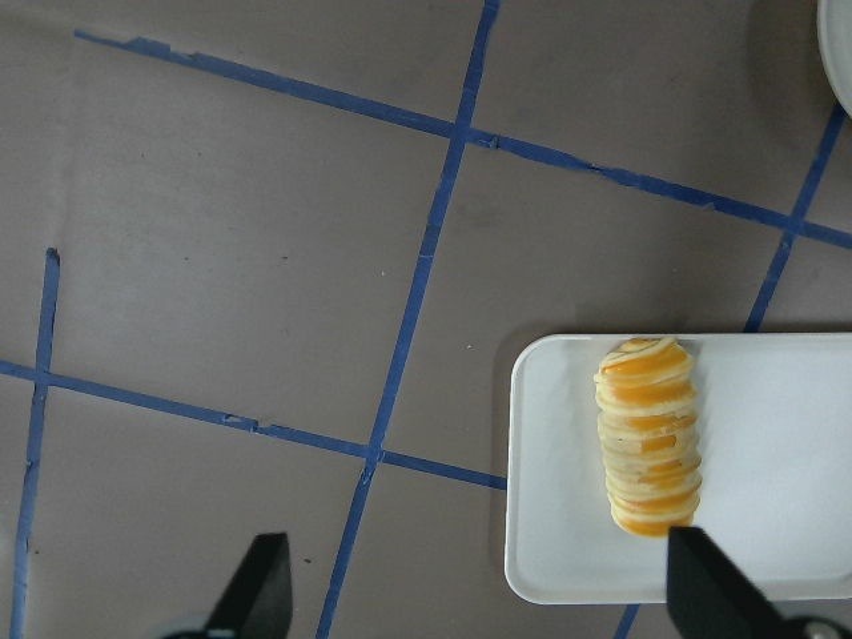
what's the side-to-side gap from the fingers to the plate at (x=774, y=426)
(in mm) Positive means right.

241

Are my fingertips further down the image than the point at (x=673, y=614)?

no

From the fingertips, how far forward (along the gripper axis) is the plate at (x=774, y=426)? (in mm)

290

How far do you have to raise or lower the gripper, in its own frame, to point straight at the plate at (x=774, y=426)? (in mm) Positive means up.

-53

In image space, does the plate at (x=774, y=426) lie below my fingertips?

no

